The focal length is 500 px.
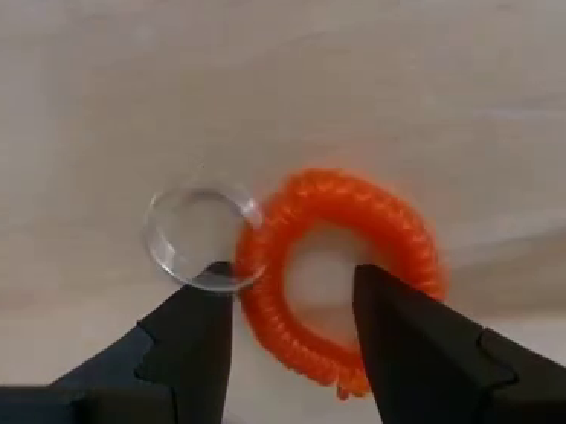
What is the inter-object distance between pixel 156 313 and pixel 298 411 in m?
0.078

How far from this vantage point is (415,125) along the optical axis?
9.7cm

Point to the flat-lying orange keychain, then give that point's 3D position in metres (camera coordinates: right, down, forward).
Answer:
(337, 278), at (0.012, 0.015, 0.112)

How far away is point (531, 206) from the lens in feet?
0.349

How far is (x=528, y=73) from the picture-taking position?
9.2cm

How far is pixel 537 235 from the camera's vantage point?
0.361 feet

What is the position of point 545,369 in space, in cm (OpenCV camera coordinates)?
(3.4, 2.0, 6.6)

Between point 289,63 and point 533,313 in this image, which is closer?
point 289,63

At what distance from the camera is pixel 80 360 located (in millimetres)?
130

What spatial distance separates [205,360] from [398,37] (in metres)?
0.064

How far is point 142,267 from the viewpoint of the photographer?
114 mm

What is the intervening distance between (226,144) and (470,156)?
4.9 centimetres

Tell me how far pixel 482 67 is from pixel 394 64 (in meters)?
0.016

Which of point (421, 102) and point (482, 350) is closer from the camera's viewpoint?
point (482, 350)

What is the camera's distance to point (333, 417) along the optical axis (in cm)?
14.1

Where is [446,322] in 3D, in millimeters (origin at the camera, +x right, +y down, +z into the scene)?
(25, 17, 79)

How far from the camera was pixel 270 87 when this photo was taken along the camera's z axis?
9.3 cm

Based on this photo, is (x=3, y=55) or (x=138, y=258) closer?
(x=3, y=55)
